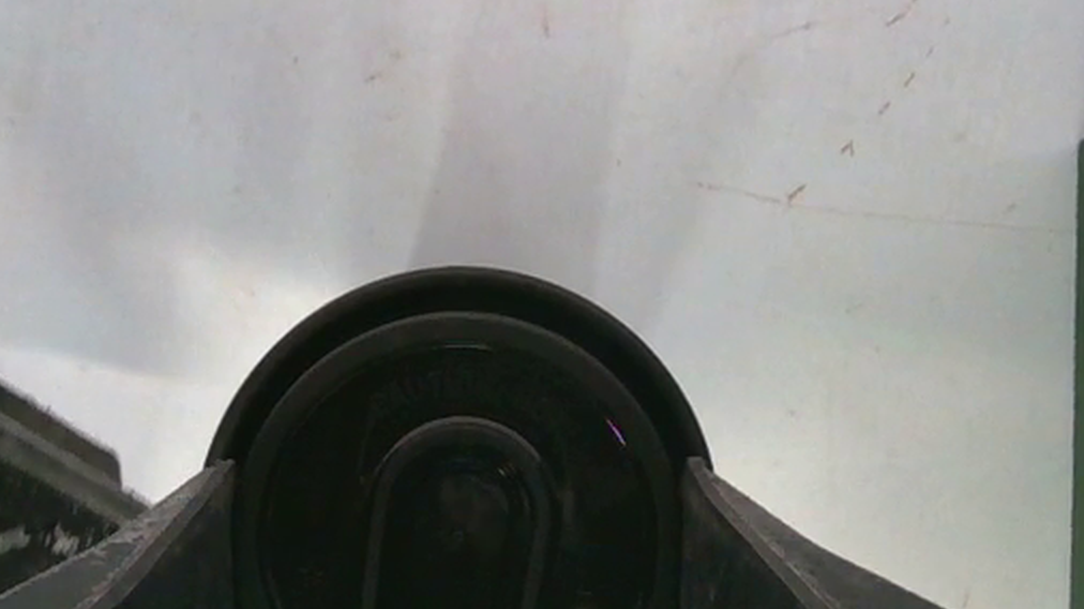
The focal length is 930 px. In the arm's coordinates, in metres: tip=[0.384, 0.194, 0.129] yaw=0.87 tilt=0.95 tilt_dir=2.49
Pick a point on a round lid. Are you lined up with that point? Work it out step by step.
Round lid: at (459, 434)
Where the gripper would land if it went straight down: (460, 495)
Error right in the image ≈ 0.001 m
Error up in the image ≈ 0.010 m
Image right, in the arm's axes = (cos(yaw), sin(yaw)) = (cos(0.87), sin(0.87)) = (0.645, 0.764)
Image up, in the arm's axes = (-sin(yaw), cos(yaw)) = (-0.764, 0.645)
Move = error right * image right + error up * image up = 0.001 * (0.645, 0.764) + 0.010 * (-0.764, 0.645) = (-0.007, 0.007) m
New position = tip + move = (0.384, 0.194) + (-0.007, 0.007) = (0.377, 0.201) m
Distance to move = sqrt((-0.007)^2 + 0.007^2) = 0.010 m
Lined up (within 0.02 m)? 0.010 < 0.02, so yes
